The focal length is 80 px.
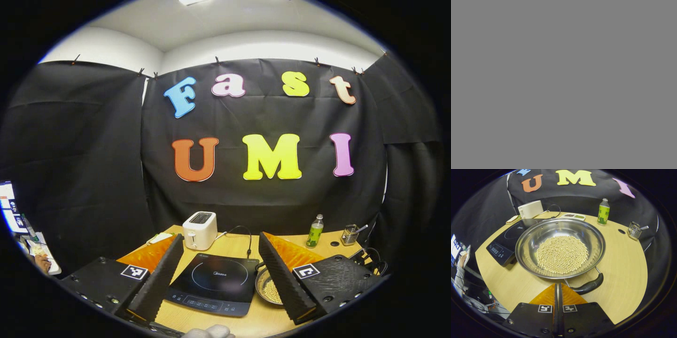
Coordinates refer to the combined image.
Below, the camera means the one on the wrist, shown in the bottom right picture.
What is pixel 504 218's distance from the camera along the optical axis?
607 mm

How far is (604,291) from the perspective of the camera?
6.76 inches

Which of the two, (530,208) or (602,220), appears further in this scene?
(530,208)

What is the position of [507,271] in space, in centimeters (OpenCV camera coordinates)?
(-21.3, 7.9, 22.0)

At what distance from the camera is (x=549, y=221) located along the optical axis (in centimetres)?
28.7

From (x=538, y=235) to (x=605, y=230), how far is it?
0.367 m

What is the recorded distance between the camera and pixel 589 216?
0.511 metres

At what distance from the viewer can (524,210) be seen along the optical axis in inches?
17.07

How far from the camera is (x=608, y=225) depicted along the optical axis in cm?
41.8

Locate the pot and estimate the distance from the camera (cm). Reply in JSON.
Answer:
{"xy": [559, 247], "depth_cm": 26.8}

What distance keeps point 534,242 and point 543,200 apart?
672mm

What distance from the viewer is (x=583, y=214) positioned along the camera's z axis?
2.003 ft

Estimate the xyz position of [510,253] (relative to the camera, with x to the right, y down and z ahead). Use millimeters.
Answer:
(-187, -2, 215)

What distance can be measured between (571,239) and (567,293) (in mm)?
232

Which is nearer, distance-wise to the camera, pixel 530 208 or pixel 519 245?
pixel 519 245

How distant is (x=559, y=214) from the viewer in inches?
21.46

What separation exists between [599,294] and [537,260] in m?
0.229

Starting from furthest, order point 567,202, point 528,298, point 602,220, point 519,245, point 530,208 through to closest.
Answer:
1. point 567,202
2. point 530,208
3. point 602,220
4. point 519,245
5. point 528,298
